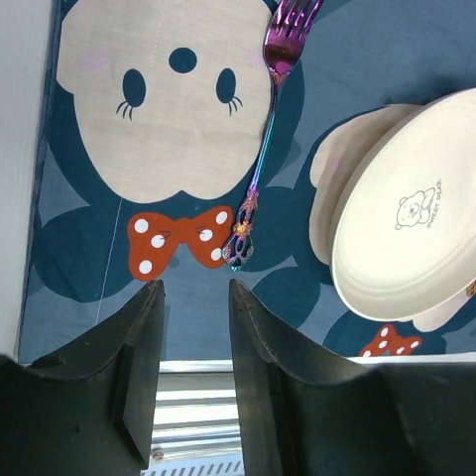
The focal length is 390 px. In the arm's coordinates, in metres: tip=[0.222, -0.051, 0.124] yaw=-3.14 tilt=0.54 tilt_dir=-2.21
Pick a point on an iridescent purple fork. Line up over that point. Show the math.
Iridescent purple fork: pixel (292, 20)
Where the gripper would land: (139, 198)
Gap right in the image ≈ 0.094 m
Gap up in the image ≈ 0.098 m
Image right, in the arm's axes = (cos(yaw), sin(yaw)) = (cos(-3.14), sin(-3.14)) = (-1.000, -0.002)
Image up, in the arm's axes = (-sin(yaw), cos(yaw)) = (0.002, -1.000)
Move = gap right × image right + gap up × image up = 0.094 × (-1.000, -0.002) + 0.098 × (0.002, -1.000) = (-0.094, -0.098) m
Goal = tip + move = (0.222, -0.051) + (-0.094, -0.098) = (0.128, -0.149) m
Distance to move = √((-0.094)² + (-0.098)²) = 0.136 m
Lined up before the move (within 0.02 m)? 0.136 ≥ 0.02, so no
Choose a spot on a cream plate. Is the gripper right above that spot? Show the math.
Cream plate: pixel (417, 227)
Where the gripper would land: (139, 198)
Gap right in the image ≈ 0.238 m
Gap up in the image ≈ -0.056 m
Image right, in the arm's axes = (cos(yaw), sin(yaw)) = (cos(-3.14), sin(-3.14)) = (-1.000, -0.002)
Image up, in the arm's axes = (-sin(yaw), cos(yaw)) = (0.002, -1.000)
Move = gap right × image right + gap up × image up = 0.238 × (-1.000, -0.002) + (-0.056) × (0.002, -1.000) = (-0.238, 0.056) m
Goal = tip + move = (0.222, -0.051) + (-0.238, 0.056) = (-0.016, 0.005) m
Distance to move = √((-0.238)² + 0.056²) = 0.244 m
Lined up (within 0.02 m)? 0.244 ≥ 0.02, so no
